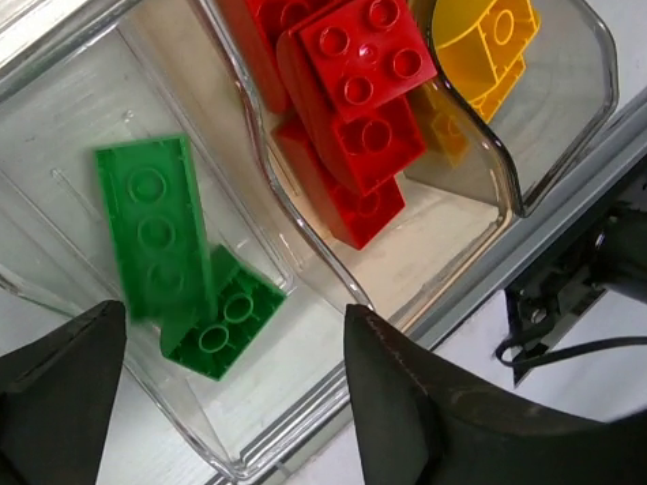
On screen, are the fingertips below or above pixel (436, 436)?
Above
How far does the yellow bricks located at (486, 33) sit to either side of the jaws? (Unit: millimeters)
Right: 97 millimeters
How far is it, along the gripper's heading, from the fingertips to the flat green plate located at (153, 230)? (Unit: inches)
1.7 inches
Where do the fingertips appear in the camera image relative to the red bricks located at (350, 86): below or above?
Below
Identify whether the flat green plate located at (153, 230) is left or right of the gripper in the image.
Left
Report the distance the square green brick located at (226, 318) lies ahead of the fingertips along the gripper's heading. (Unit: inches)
1.3 inches
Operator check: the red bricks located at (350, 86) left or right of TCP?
Right
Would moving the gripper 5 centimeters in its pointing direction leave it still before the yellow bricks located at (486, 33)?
Yes
